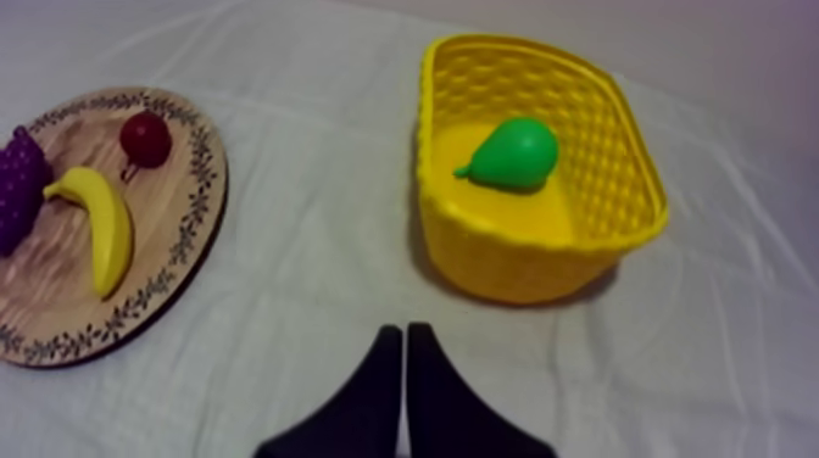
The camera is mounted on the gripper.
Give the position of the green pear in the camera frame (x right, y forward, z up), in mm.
[76, 393, 58]
